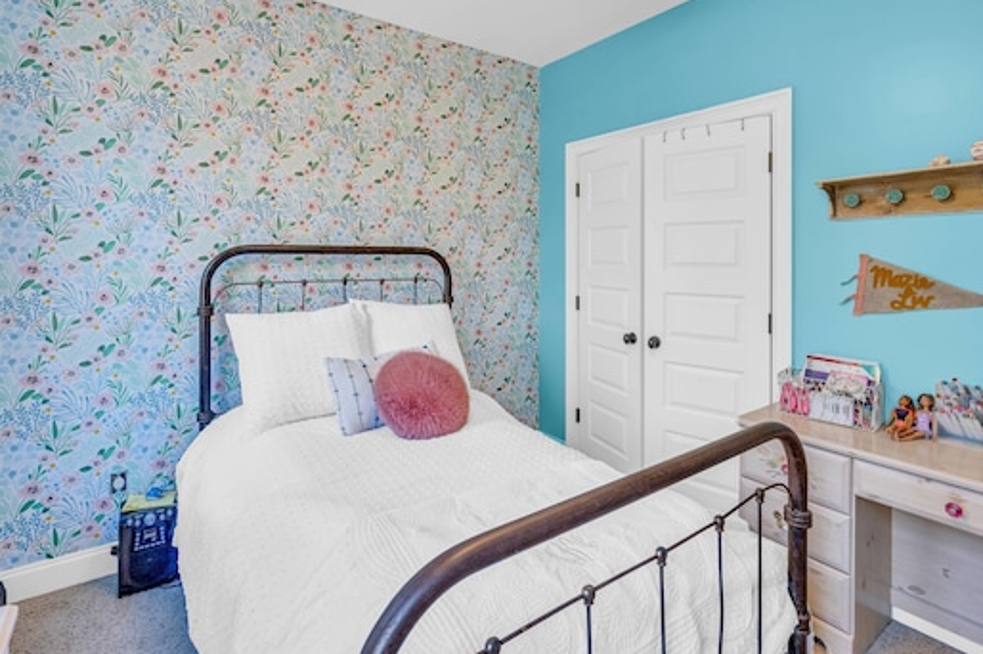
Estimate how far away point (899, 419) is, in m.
1.955
